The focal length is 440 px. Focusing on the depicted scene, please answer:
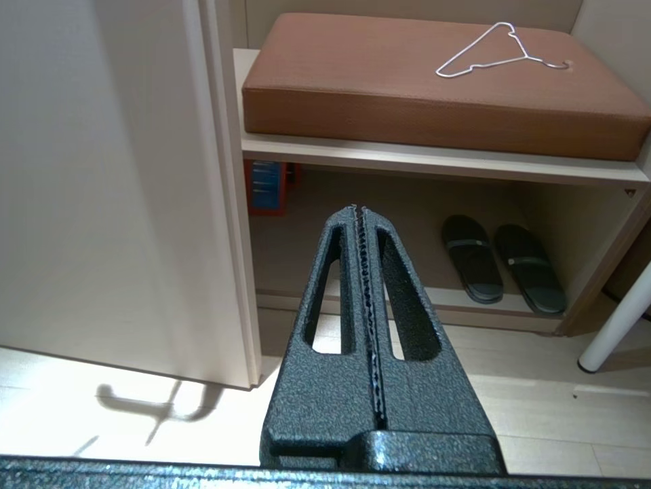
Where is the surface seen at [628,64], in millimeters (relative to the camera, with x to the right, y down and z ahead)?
(546, -324, 802)

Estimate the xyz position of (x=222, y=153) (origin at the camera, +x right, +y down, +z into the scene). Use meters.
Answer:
(-0.126, -0.110, 0.525)

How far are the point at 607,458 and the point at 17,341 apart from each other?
1181 mm

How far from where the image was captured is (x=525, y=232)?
1.106 meters

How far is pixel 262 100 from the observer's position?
0.739 m

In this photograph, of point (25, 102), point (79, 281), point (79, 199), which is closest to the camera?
point (25, 102)

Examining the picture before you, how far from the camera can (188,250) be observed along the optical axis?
641 millimetres

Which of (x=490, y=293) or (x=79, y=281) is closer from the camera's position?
(x=79, y=281)

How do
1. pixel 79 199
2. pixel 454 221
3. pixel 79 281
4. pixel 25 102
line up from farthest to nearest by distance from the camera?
pixel 454 221
pixel 79 281
pixel 79 199
pixel 25 102

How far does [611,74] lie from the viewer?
2.643 feet

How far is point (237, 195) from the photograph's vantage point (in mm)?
573

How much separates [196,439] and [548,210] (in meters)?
0.924

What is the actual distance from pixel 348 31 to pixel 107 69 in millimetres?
602

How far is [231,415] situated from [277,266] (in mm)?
358

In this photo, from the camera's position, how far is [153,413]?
83.9 centimetres

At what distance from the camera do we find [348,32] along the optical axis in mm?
922

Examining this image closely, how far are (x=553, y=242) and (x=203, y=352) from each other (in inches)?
31.77

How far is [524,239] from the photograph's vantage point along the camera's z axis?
1.086 m

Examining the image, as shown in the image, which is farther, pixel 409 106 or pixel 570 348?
pixel 570 348

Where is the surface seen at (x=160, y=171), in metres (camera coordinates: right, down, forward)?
(-0.211, -0.093, 0.550)

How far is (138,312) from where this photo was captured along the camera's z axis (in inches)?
29.86

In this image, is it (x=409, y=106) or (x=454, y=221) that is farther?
(x=454, y=221)

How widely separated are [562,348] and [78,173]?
1.005m
